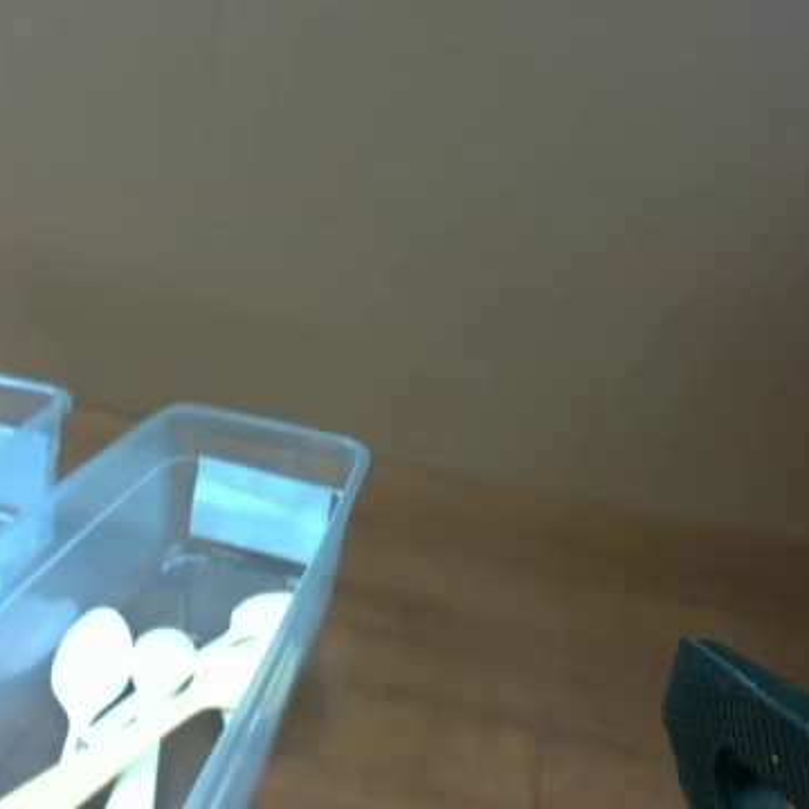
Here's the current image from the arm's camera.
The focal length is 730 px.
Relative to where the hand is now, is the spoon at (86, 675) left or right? Left.
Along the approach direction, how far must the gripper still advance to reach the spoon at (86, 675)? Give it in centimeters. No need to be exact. Roughly 19 centimeters.
